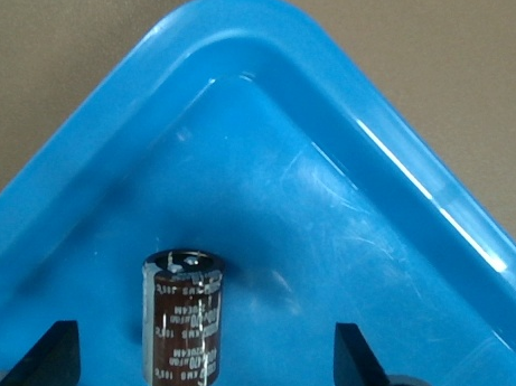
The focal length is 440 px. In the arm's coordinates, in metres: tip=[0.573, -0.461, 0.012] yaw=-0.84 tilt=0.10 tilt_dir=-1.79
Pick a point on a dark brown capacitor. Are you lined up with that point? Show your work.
Dark brown capacitor: at (184, 329)
Spot straight below the gripper: (206, 346)
Gap right in the picture ≈ -0.007 m
Gap up in the picture ≈ 0.013 m
Picture right, in the arm's axes = (cos(yaw), sin(yaw)) = (cos(-0.84), sin(-0.84)) = (0.667, -0.745)
Picture up, in the arm's axes = (-sin(yaw), cos(yaw)) = (0.745, 0.667)
Move = gap right × picture right + gap up × picture up = -0.007 × (0.667, -0.745) + 0.013 × (0.745, 0.667) = (0.005, 0.014) m
Target = tip + move = (0.573, -0.461) + (0.005, 0.014) = (0.578, -0.447) m
Length of the move = √(0.005² + 0.014²) = 0.015 m
Lined up (within 0.02 m)? 0.015 < 0.02, so yes
